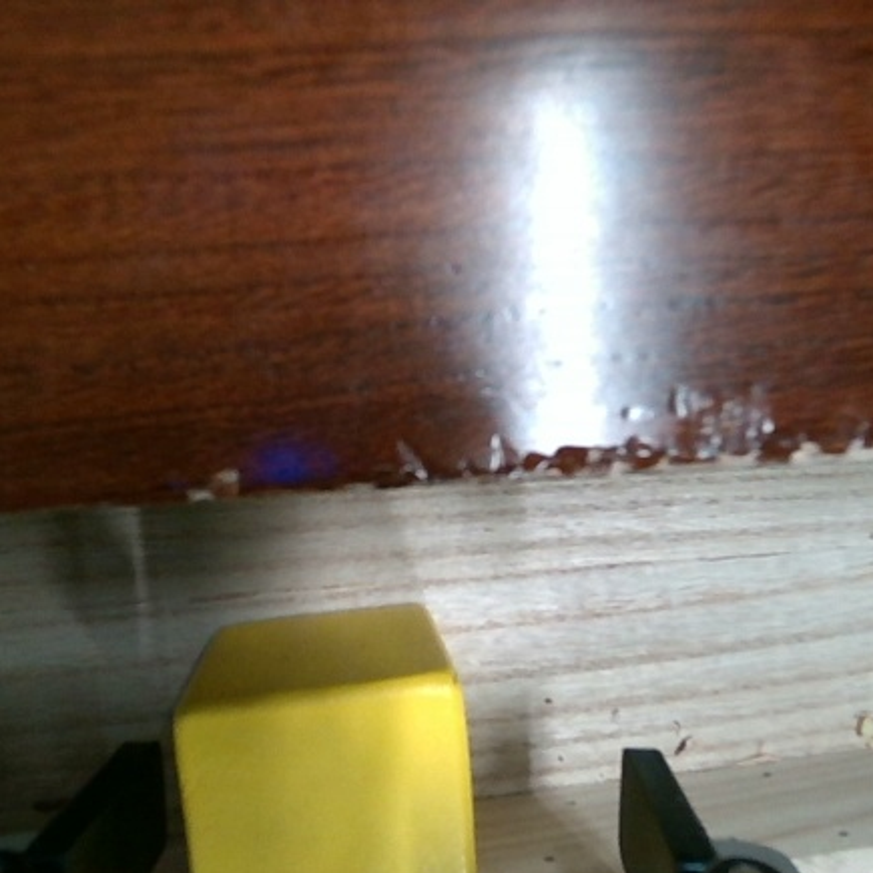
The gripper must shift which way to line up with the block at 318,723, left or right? Left.
